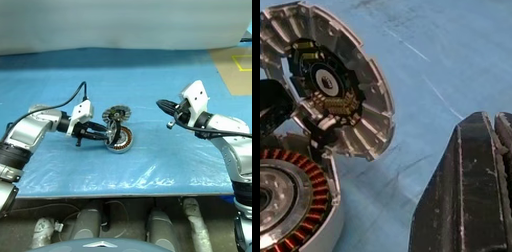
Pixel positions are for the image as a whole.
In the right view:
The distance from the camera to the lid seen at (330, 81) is 21.4 cm.
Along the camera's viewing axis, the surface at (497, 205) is 6.6 cm out.
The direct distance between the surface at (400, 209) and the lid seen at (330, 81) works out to 9.3 cm.
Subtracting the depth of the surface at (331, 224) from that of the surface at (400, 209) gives 3.7 cm.
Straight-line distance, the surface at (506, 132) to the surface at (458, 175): 1.7 cm.
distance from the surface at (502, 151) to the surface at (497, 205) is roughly 1.5 cm
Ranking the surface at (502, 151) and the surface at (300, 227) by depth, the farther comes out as the surface at (300, 227).
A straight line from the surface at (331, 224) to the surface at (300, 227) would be 1.6 cm long.
